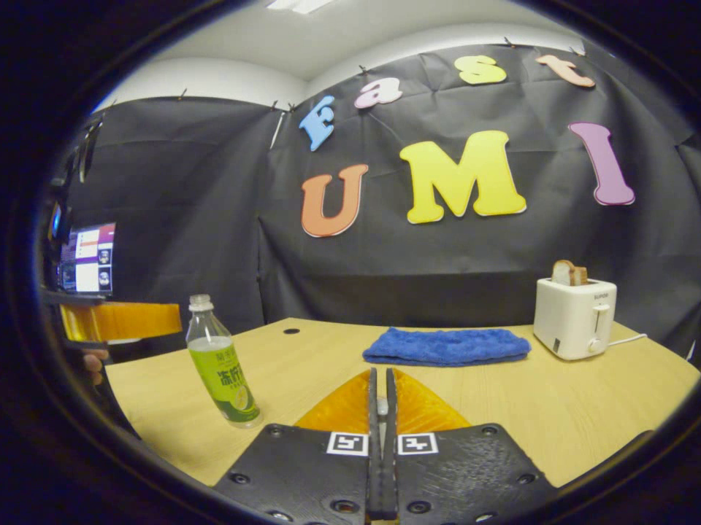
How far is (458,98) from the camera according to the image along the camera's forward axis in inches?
23.21

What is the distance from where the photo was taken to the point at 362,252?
2.502 ft

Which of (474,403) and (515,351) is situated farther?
(515,351)

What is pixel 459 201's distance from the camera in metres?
0.595

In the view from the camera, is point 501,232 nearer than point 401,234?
Yes

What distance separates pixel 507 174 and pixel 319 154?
78.1 centimetres

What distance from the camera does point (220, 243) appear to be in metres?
0.960

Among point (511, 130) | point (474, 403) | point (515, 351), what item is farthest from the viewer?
point (511, 130)

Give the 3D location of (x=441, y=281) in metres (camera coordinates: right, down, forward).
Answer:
(0.248, 0.060, 0.611)

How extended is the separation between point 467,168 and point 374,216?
0.346m

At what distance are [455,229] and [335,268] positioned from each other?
1.382 ft

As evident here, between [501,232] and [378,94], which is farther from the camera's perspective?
[378,94]

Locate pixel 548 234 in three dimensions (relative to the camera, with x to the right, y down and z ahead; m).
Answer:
(0.493, -0.086, 0.437)

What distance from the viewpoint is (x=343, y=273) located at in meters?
0.793

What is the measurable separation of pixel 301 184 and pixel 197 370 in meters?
0.953

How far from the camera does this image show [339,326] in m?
0.749

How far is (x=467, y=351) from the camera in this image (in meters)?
0.393

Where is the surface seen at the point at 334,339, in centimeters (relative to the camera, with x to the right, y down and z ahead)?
(-5.0, 24.0, 62.2)

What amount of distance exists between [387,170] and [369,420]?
2.626 feet

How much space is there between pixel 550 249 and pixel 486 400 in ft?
1.485

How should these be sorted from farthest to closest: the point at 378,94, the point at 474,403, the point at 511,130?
1. the point at 378,94
2. the point at 511,130
3. the point at 474,403

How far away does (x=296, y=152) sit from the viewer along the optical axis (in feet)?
3.488

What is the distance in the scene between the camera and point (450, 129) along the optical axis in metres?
0.612
